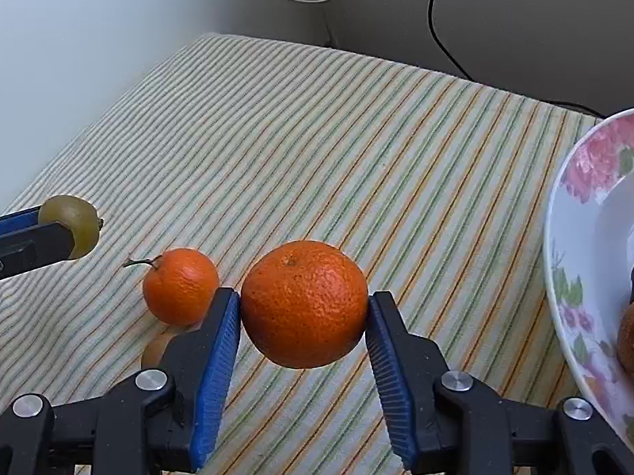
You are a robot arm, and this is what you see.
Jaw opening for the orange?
0.035 metres.

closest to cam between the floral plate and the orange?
The orange.

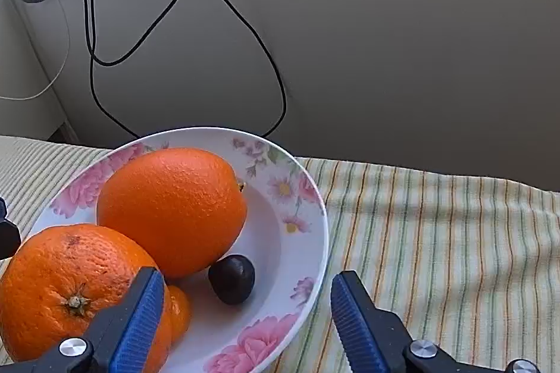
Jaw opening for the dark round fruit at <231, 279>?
0.023 metres.

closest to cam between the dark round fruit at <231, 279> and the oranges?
The oranges.

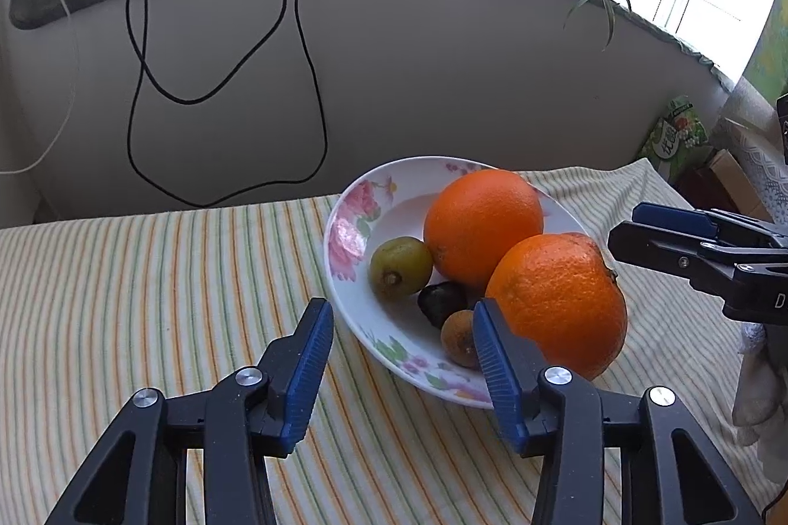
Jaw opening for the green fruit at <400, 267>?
0.034 metres.

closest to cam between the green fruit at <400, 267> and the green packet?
The green fruit.

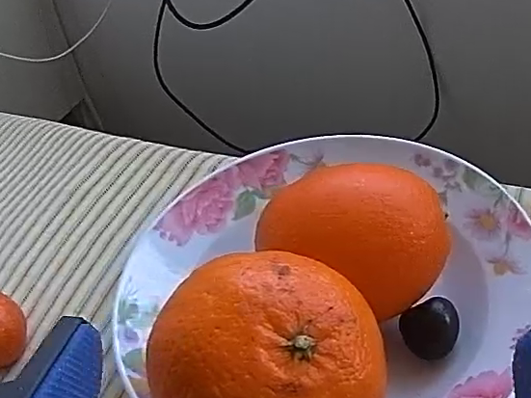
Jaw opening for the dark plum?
0.023 metres.

